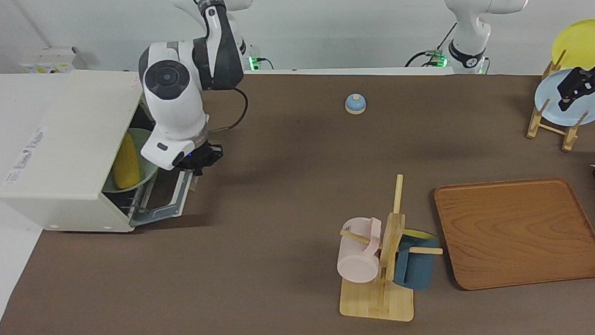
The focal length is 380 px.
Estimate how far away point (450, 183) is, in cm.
100.3
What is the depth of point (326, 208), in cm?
96.6
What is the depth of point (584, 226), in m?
0.944
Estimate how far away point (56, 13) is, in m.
1.692
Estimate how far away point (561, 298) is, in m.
0.843
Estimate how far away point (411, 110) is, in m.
1.166
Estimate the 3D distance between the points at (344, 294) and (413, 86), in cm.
69.2
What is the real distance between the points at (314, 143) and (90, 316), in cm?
65.0
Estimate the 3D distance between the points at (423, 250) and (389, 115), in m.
0.561
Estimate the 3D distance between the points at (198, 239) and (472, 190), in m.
0.703
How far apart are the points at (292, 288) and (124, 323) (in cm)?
35.9
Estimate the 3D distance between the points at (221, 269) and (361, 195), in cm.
38.2
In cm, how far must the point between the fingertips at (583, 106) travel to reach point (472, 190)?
33.8
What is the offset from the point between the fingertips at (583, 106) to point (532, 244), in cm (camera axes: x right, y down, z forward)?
-2.5, 31.7, 15.6
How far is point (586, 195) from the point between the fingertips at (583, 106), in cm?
36.2
